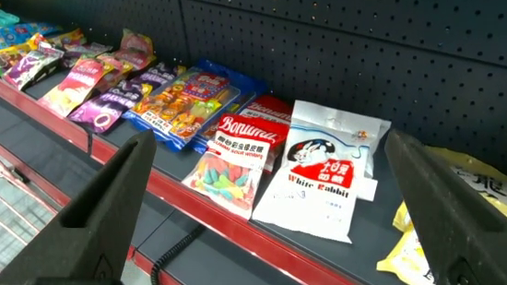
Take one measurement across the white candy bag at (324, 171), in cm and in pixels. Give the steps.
Real size ~ 14.0 cm
Edge pixels: (282, 161), (375, 184)
Apparent size = sqrt((375 - 282)**2 + (184 - 161)**2) = 96 px
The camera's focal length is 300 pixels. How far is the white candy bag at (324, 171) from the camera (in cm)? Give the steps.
Distance = focal length * real size / apparent size = 300 * 14.0 / 96 = 43.8 cm
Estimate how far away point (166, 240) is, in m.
0.876
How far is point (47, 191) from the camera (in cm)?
108.3
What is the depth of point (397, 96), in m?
0.515
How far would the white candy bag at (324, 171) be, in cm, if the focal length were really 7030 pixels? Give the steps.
Distance = focal length * real size / apparent size = 7030 * 14.0 / 96 = 1025.2 cm
